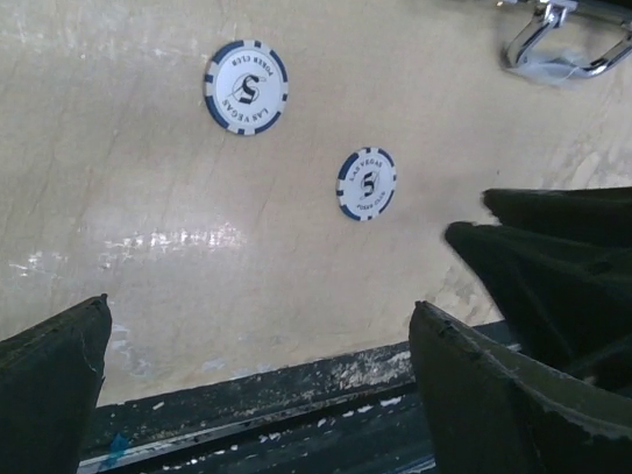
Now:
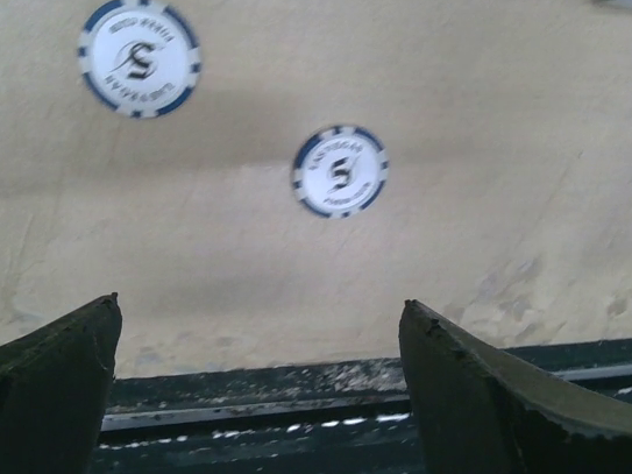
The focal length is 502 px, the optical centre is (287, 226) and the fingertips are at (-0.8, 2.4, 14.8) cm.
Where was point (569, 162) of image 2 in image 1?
[493, 177]
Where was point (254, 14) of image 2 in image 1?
[322, 61]
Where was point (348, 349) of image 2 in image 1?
[362, 340]
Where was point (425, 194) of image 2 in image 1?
[416, 201]
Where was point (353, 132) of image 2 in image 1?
[377, 152]
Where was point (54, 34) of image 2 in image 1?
[188, 64]
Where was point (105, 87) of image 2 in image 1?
[222, 109]
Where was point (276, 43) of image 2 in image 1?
[334, 84]
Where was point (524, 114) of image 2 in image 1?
[469, 143]
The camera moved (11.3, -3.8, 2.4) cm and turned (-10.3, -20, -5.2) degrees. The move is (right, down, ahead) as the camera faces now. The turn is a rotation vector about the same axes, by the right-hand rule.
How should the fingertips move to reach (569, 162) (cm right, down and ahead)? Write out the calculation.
In image 1: (493, 177)
Lens distortion: small
With the camera's turn undone = (493, 177) rotated by (10.3, 20, 5.2) degrees = (768, 92)
Shift in x = 768 - 569 = 199 px
Pixels from centre = 768 - 287 = 481 px
Depth = (focal length · move right - pixels from centre · move ahead) / shift = (502 · 11.3 - 481 · 2.4) / 199 = (5672.6 - 1154.4) / 199 = 4518.2 / 199 = 22.7 cm
Right of the camera = (x - centre x) · depth / focal length = (569 - 287) · 22.7 / 502 = 12.8 cm
Down from the camera = (y - centre y) · depth / focal length = (162 - 226) · 22.7 / 502 = -2.9 cm
From the fingertips = (right, down, depth) - fingertips = (12.8, -2.9, 22.7) - (-0.8, 2.4, 14.8) = (13.6, -5.3, 7.9) cm
Is that point where the fingertips would close? no
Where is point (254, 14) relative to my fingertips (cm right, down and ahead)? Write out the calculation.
In image 1: (322, 61)
Lens distortion: small
With the camera's turn undone = (322, 61) rotated by (10.3, 20, 5.2) degrees = (546, -57)
Shift in x = 546 - 254 = 292 px
Pixels from centre = 546 - 287 = 259 px
Depth = (focal length · move right - pixels from centre · move ahead) / shift = (502 · 11.3 - 259 · 2.4) / 292 = (5672.6 - 621.6) / 292 = 5051 / 292 = 17.3 cm
Right of the camera = (x - centre x) · depth / focal length = (254 - 287) · 17.3 / 502 = -1.1 cm
Down from the camera = (y - centre y) · depth / focal length = (14 - 226) · 17.3 / 502 = -7.3 cm
From the fingertips = (right, down, depth) - fingertips = (-1.1, -7.3, 17.3) - (-0.8, 2.4, 14.8) = (-0.3, -9.7, 2.5) cm
Is that point where the fingertips would close? no
